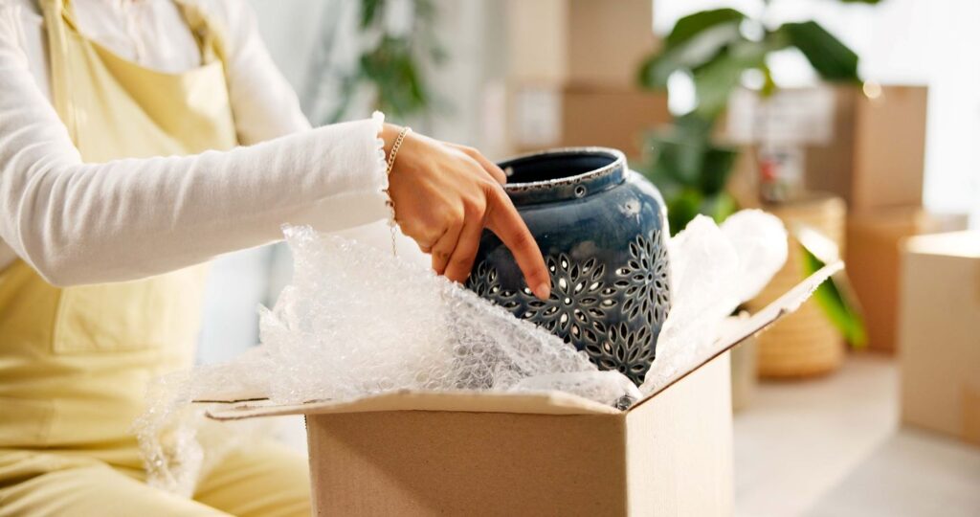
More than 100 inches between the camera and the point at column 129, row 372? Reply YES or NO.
NO
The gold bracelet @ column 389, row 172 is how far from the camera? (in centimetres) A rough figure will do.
Roughly 105 centimetres from the viewpoint.
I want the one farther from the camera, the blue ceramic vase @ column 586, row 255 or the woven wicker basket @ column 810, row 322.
The woven wicker basket sits farther back.
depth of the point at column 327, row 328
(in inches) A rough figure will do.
It's about 41 inches away.
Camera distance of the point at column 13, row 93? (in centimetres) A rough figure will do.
That's 116 centimetres.
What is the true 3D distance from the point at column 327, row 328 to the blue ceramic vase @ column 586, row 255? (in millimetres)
I get 197 millimetres.
